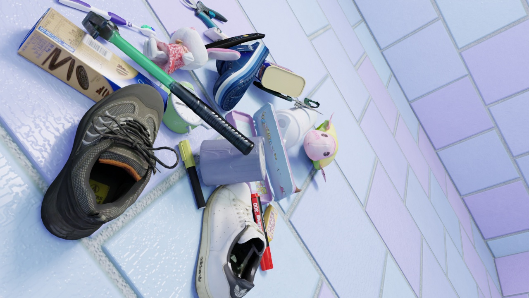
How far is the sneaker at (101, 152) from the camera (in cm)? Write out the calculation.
Edge pixels: (41, 217), (164, 107)
Physical span across the line of sight ≈ 20.4 cm
Span in pixels = √((164 - 41)² + (217 - 107)²) = 165 px
Focal length ≈ 380 px
Depth = focal length × physical span / span in pixels = 380 × 20.4 / 165 = 47.0 cm
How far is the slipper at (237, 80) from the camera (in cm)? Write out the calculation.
Edge pixels: (260, 41), (217, 105)
Physical span across the line of sight ≈ 17.1 cm
Span in pixels = √((260 - 217)² + (105 - 41)²) = 77 px
Depth = focal length × physical span / span in pixels = 380 × 17.1 / 77 = 84.4 cm
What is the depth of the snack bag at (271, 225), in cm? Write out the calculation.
Edge pixels: (274, 207), (267, 240)
Physical span across the line of sight ≈ 7.0 cm
Span in pixels = √((274 - 267)² + (240 - 207)²) = 34 px
Depth = focal length × physical span / span in pixels = 380 × 7.0 / 34 = 78.2 cm
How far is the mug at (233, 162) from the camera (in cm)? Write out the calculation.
Edge pixels: (199, 161), (265, 161)
Physical span across the line of sight ≈ 12.1 cm
Span in pixels = 265 - 199 = 66 px
Depth = focal length × physical span / span in pixels = 380 × 12.1 / 66 = 69.7 cm
